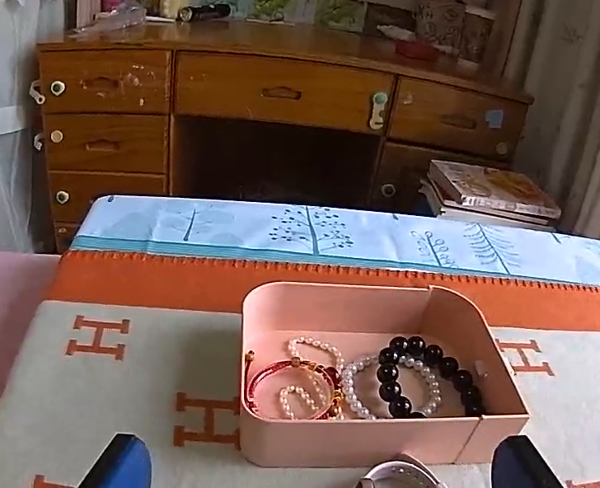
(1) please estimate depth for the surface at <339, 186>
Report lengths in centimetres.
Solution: Somewhere near 153.3 centimetres.
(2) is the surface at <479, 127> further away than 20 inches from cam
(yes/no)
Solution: Yes
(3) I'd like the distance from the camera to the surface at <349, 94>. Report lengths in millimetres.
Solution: About 1114 millimetres.
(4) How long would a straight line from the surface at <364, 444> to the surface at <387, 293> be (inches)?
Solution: 5.2 inches
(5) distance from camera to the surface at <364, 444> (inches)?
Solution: That's 10.9 inches.
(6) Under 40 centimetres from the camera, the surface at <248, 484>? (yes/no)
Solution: Yes
